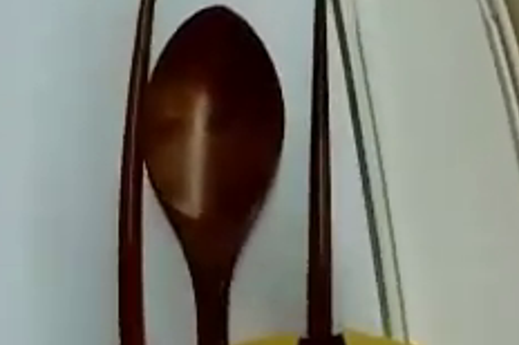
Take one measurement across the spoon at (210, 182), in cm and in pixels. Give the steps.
True size: about 3.2 cm
Endpoints: (153, 182), (271, 182)
Apparent size = 271 - 153 = 118 px
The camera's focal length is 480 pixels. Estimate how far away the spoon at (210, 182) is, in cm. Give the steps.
Depth = focal length * true size / apparent size = 480 * 3.2 / 118 = 13.0 cm
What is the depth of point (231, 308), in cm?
12.4
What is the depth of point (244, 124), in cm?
12.6
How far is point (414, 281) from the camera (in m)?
0.129
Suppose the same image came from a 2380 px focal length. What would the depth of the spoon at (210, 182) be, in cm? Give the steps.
Depth = focal length * true size / apparent size = 2380 * 3.2 / 118 = 64.5 cm
